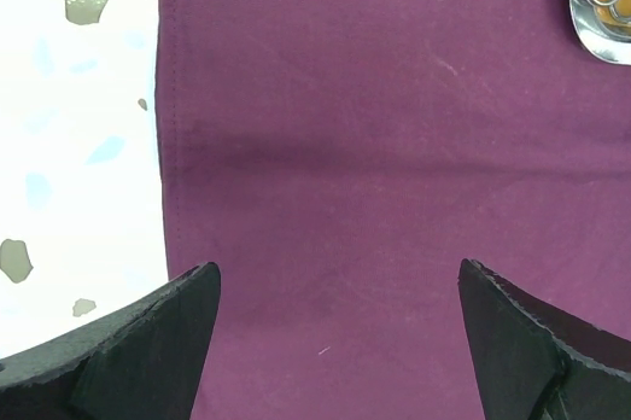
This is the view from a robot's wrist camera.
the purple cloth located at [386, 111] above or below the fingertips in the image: Above.
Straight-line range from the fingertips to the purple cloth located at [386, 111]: 10cm.
